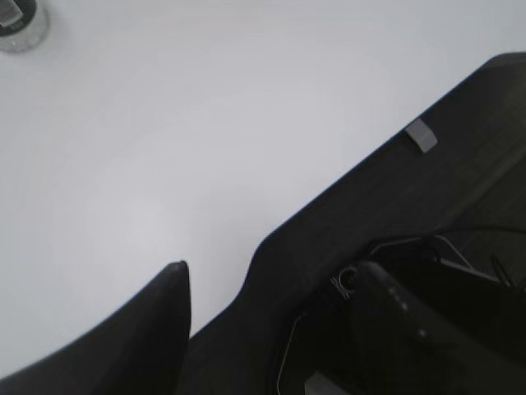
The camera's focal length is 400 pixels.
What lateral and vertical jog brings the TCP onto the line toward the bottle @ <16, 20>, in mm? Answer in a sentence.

Lining up the fingers on the bottle @ <16, 20> means moving them 211 mm to the left and 79 mm up.

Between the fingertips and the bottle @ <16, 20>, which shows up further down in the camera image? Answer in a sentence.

In the camera image, the fingertips appear further down.

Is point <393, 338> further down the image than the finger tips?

Yes.

